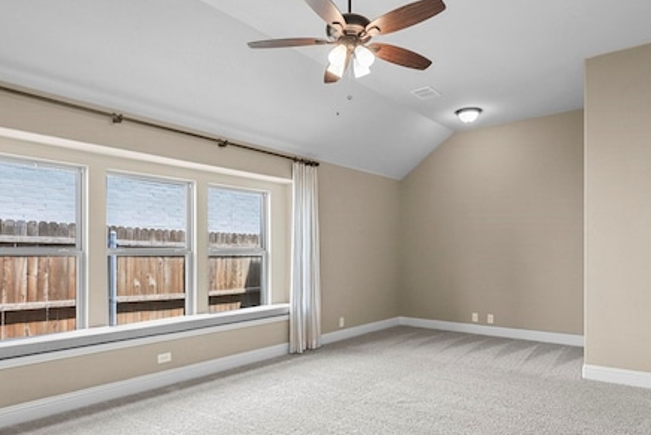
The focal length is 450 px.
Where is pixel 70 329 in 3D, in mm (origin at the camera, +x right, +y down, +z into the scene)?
(-2241, 1002, 4080)

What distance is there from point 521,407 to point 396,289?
4.05 meters

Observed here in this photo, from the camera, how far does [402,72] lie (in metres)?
4.80

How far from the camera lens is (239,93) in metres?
4.51

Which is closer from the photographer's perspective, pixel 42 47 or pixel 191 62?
pixel 42 47

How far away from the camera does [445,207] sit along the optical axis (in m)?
7.16

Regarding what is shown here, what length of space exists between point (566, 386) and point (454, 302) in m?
2.90

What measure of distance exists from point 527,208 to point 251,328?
416 cm

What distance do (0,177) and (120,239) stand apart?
41.4 inches

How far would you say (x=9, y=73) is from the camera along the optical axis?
3.45m

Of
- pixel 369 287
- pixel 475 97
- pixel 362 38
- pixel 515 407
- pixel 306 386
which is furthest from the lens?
pixel 369 287

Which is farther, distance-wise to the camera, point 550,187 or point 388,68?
point 550,187

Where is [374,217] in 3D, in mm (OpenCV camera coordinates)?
(795, 10, 7135)

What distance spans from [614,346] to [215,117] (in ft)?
15.0

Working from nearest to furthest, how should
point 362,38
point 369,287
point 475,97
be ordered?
point 362,38 < point 475,97 < point 369,287

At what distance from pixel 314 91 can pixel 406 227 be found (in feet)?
11.3

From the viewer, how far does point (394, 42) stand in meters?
4.15

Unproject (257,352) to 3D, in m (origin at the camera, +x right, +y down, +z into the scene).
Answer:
(-0.78, 1.57, 5.19)

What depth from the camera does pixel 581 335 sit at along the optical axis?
5.70m

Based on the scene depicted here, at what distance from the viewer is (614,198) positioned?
423 cm

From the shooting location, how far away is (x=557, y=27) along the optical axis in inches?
149

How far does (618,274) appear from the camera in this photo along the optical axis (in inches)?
164

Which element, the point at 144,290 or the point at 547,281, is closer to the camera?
the point at 144,290
